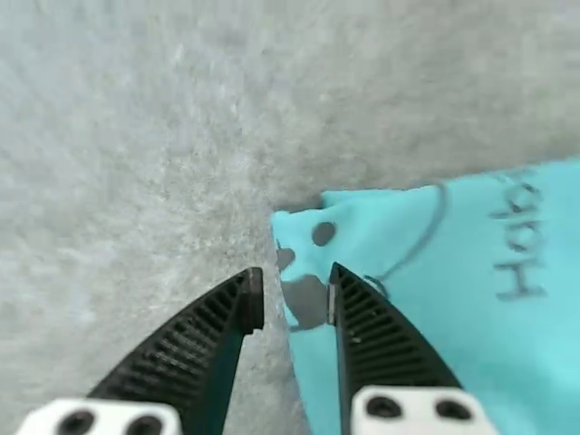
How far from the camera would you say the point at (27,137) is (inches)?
6.1 inches
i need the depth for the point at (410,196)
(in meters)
0.163 meters
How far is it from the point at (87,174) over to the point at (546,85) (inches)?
7.6 inches
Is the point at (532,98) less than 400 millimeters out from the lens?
Yep
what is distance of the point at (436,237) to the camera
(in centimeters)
16.8 centimeters
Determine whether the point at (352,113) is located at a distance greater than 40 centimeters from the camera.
Nope
